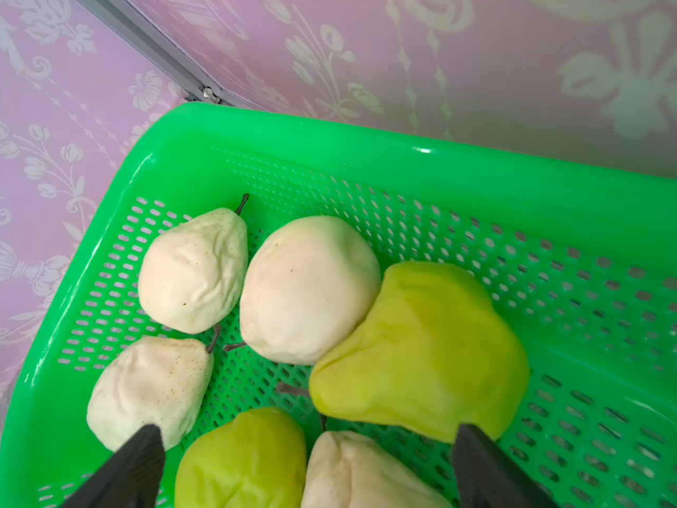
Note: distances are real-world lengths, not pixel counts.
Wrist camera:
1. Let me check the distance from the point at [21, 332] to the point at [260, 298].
Around 0.517 m.
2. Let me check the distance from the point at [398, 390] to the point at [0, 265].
Around 0.538 m.
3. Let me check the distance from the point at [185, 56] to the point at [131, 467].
Around 0.474 m.
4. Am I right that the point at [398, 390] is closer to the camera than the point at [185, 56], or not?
yes
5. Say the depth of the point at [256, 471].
The point at [256, 471] sits about 0.155 m away.
